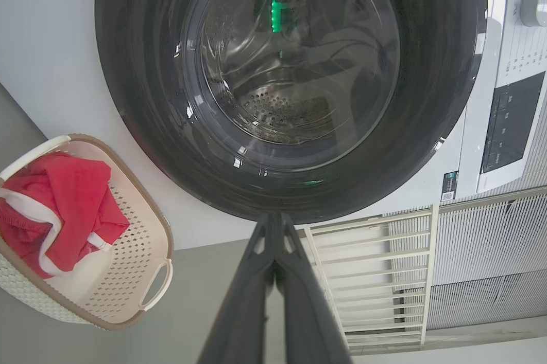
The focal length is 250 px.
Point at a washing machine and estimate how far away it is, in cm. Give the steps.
Pixel: (332, 111)
Edges: (36, 124), (535, 124)
Apparent span = 535 − 36 = 499 px
Real span ≈ 84.5 cm
Distance = focal length × real span ÷ apparent span = 250 × 84.5 ÷ 499 = 42.3 cm
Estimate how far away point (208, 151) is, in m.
0.416
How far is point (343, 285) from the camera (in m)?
1.821
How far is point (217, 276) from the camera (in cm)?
94.0
